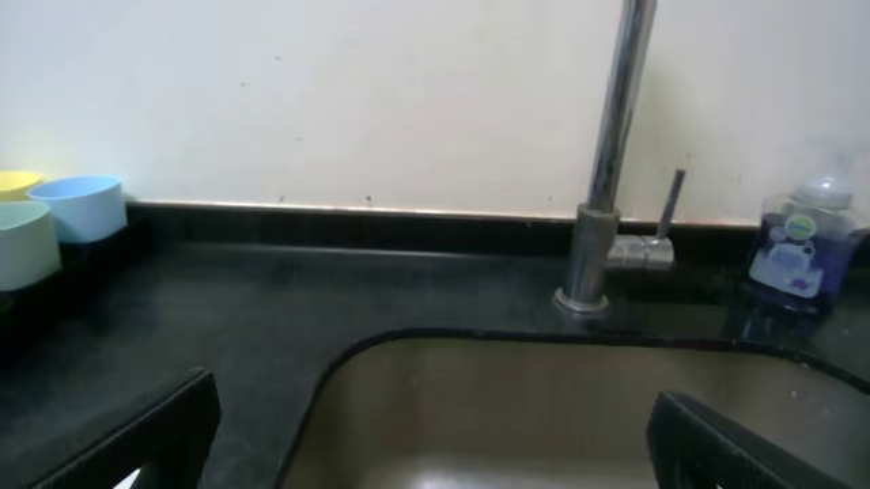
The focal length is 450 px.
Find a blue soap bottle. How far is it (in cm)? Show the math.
Pixel: (813, 228)
Endpoints: (785, 307), (838, 149)
Apparent span = √((838 - 785)² + (307 - 149)²) = 167 px
Physical span ≈ 15.4 cm
Depth = focal length · physical span / apparent span = 450 · 15.4 / 167 = 41.5 cm
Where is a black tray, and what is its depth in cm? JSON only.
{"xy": [44, 303], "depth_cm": 37.3}
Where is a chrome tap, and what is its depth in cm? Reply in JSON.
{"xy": [602, 250], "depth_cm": 39.4}
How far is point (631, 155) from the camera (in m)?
0.476
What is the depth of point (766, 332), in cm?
40.3
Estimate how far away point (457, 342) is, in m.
0.394
